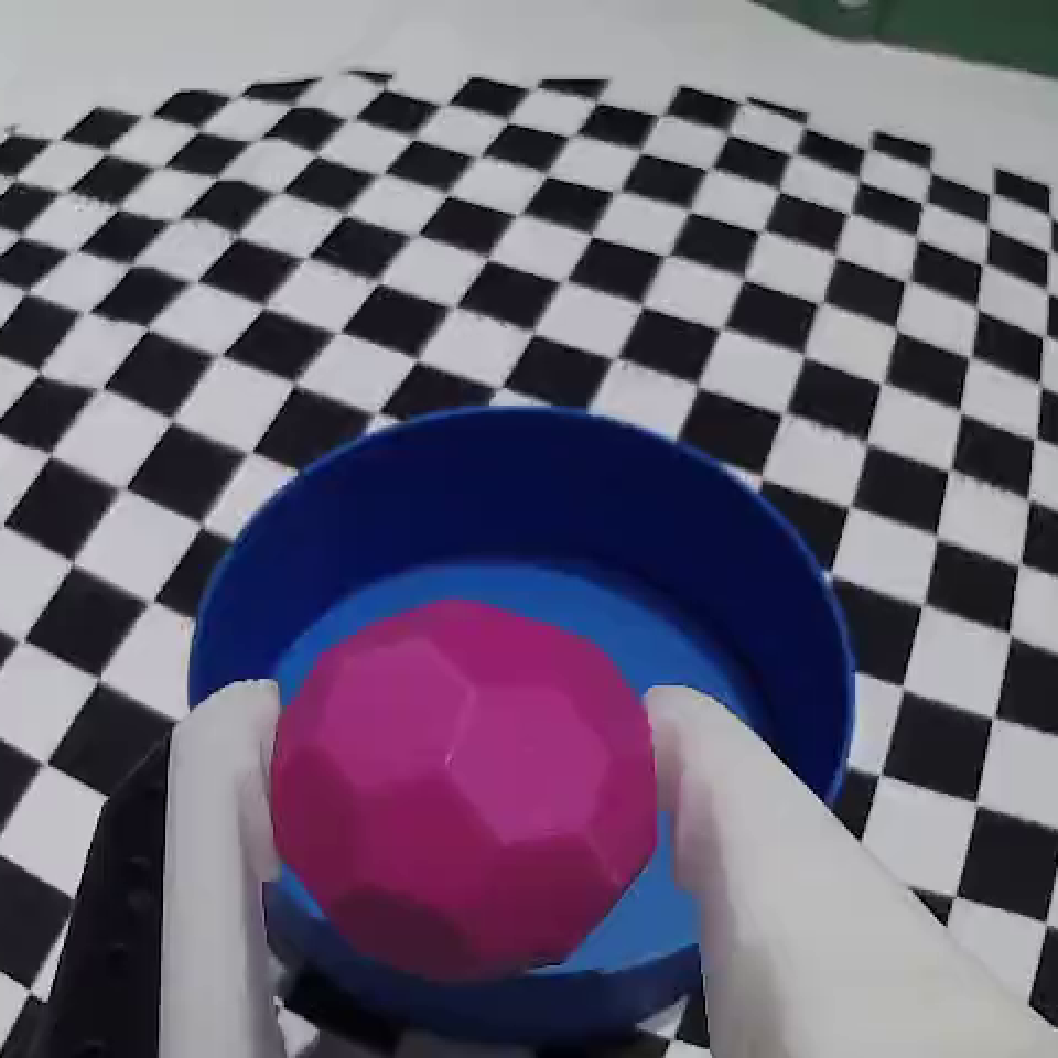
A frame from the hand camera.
### Any idea how far the checkered cloth at x=36, y=369 is from the pink ball at x=461, y=783 in centimeters?
20.2

### Does the pink ball at x=461, y=783 stretch wider than 2cm? Return a boolean.
True

### Depth of the checkered cloth at x=36, y=369 from the viewer in centimeters?
25.8

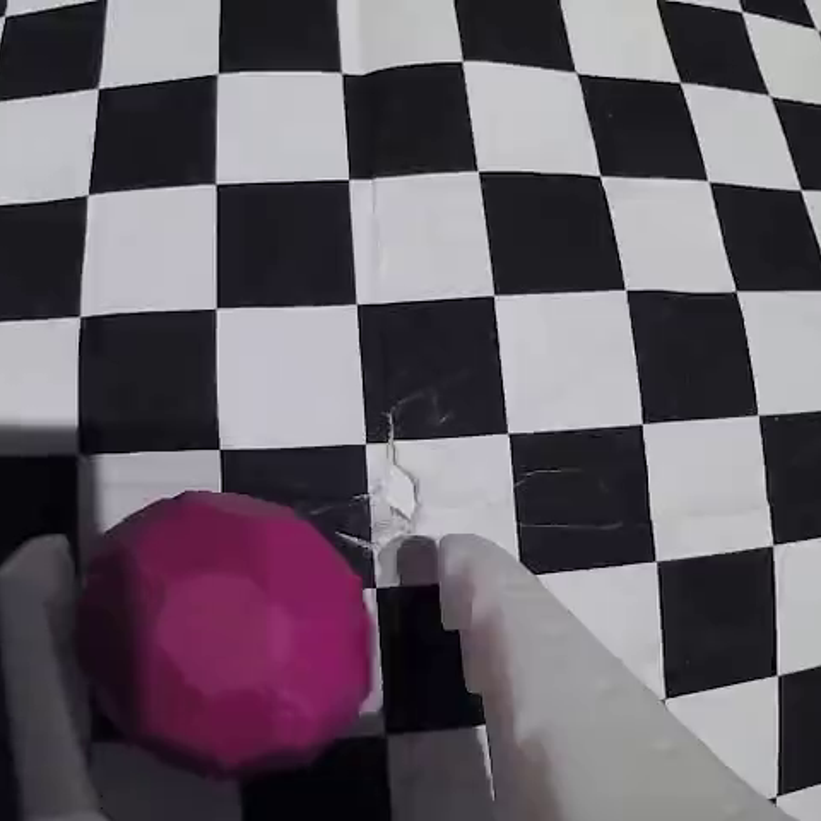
### Any idea how far the checkered cloth at x=91, y=260 is from the pink ball at x=223, y=623 in centimeters?
6.5

### Depth of the pink ball at x=223, y=623 from the viewer in centimeters?
9.2

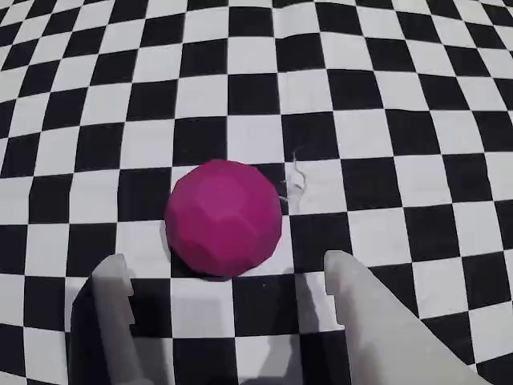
### Any idea how far the pink ball at x=223, y=212 is from the checkered cloth at x=385, y=95 in centimeters?
9.0

### Depth of the checkered cloth at x=385, y=95 from the viewer in centimeters?
16.9

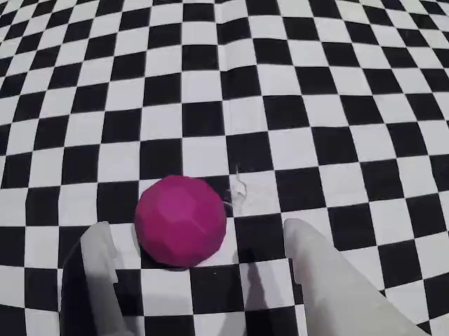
### Any idea how far the pink ball at x=179, y=220 is from the checkered cloth at x=309, y=101 in centimeters?
9.7

### Depth of the checkered cloth at x=309, y=101 from the viewer in centimeters?
18.9

